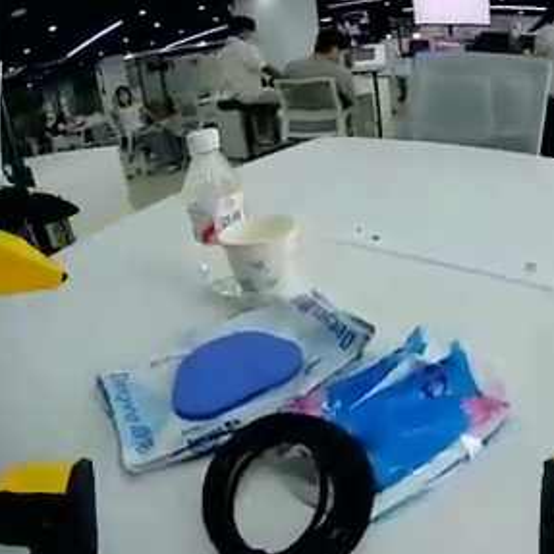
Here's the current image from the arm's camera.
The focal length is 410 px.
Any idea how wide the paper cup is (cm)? About 6.4 cm.
